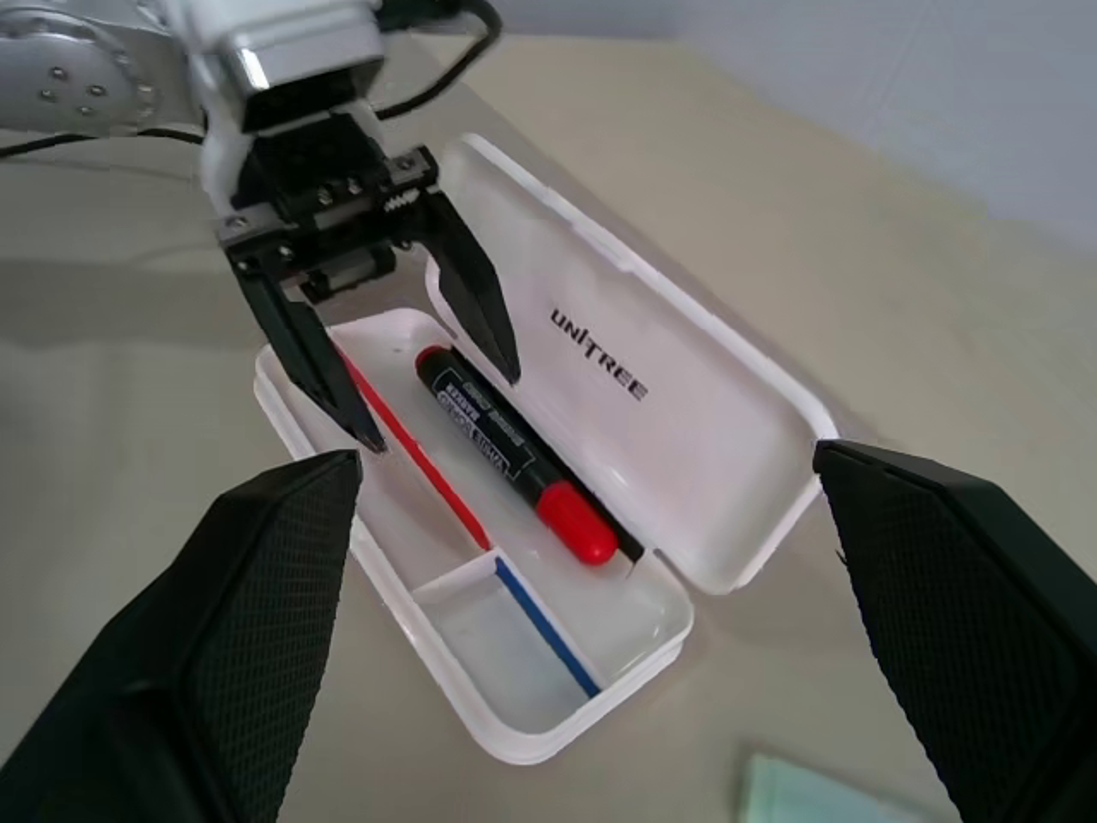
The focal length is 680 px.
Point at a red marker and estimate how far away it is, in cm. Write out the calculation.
Position in the image: (501, 438)
Opposite edges: (499, 470), (530, 443)
Span in the image = √((530 - 499)² + (470 - 443)²) = 41 px
Actual span ≈ 1.7 cm
Distance from the camera = focal length × actual span / span in the image = 680 × 1.7 / 41 = 28.2 cm
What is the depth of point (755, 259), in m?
0.460
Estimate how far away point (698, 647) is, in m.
0.246
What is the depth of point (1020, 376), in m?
0.404
